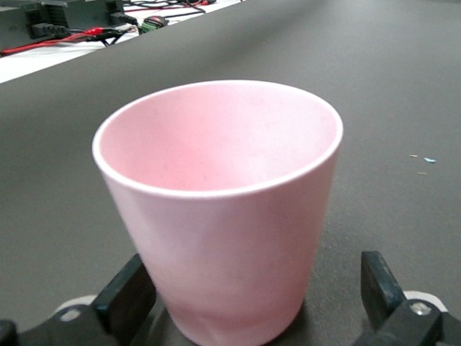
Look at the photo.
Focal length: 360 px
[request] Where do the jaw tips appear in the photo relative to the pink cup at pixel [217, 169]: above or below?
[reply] below
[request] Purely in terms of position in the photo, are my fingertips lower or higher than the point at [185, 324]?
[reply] higher
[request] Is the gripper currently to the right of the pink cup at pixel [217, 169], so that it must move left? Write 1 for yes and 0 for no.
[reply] 1
